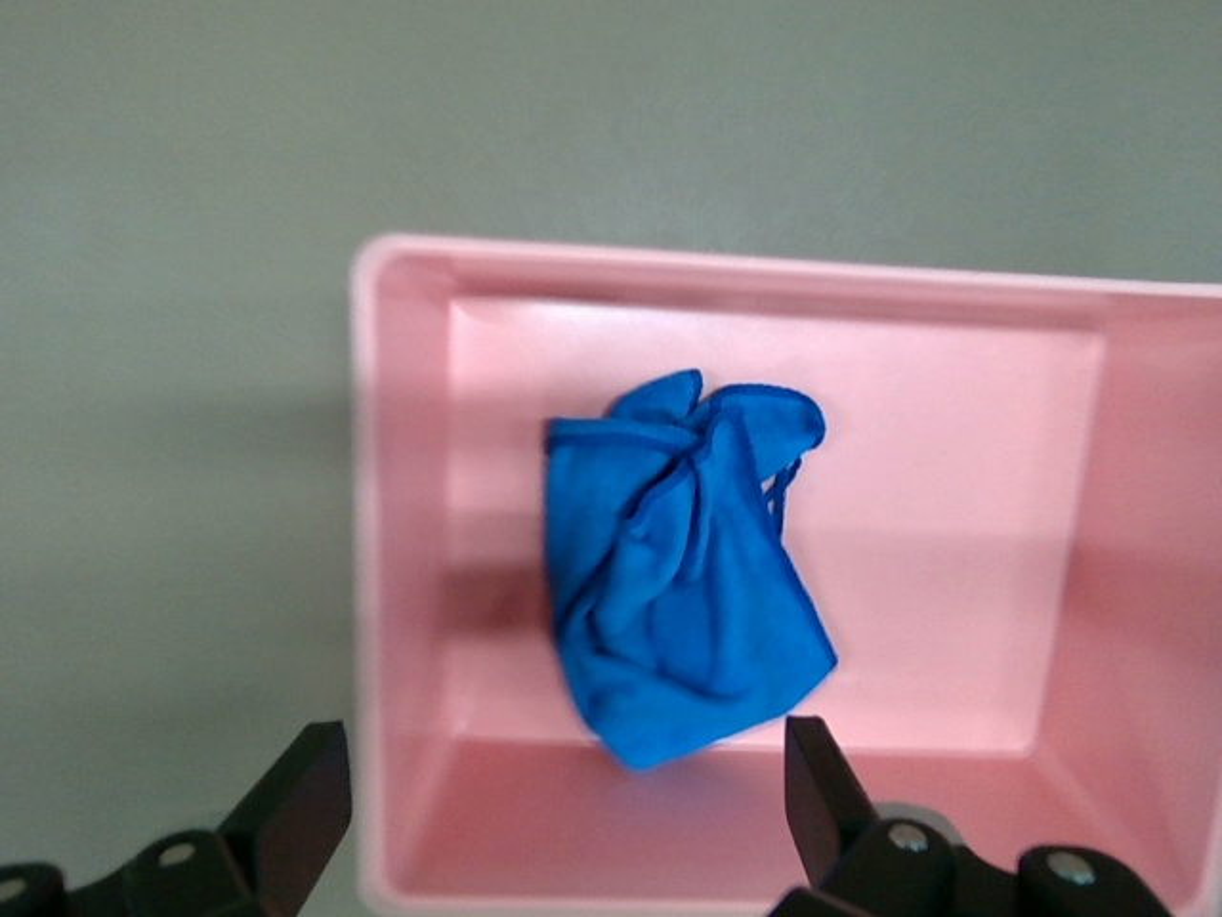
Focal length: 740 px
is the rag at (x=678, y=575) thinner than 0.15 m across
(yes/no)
yes
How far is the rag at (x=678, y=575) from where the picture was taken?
32.6 cm
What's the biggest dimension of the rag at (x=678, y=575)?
17.2 cm
